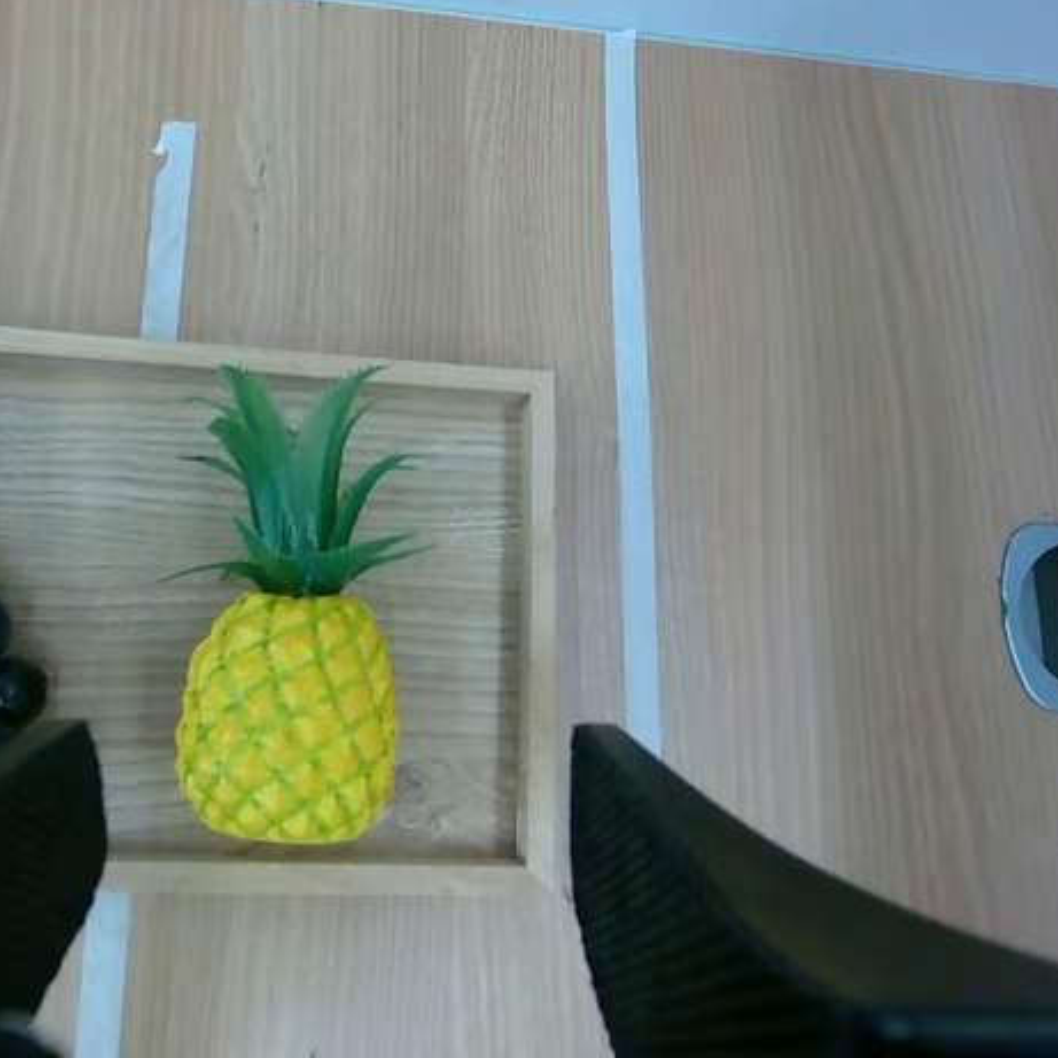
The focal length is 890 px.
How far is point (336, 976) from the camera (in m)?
0.268
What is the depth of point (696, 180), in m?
0.343
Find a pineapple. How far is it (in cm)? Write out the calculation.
Position in the image: (285, 730)
Endpoints: (285, 840), (310, 411)
Size in pixels = √((310 - 285)² + (840 - 411)²) = 430 px
True size ≈ 11.3 cm
Distance = focal length · true size / size in pixels = 890 · 11.3 / 430 = 23.4 cm
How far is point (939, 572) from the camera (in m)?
0.322
